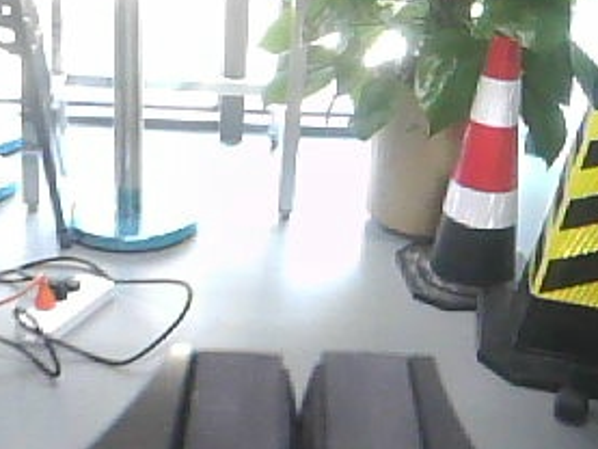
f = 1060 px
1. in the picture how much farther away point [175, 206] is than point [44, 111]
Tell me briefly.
Around 0.49 meters, I think.
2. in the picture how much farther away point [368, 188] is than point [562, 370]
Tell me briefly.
Around 0.56 meters, I think.
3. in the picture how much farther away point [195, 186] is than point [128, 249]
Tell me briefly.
Around 0.35 meters, I think.
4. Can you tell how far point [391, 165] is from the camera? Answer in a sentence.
Point [391, 165] sits about 2.19 meters away.
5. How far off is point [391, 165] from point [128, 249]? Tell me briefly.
Somewhere around 0.56 meters.
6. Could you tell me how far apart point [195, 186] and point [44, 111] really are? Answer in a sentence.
I get 0.71 meters.
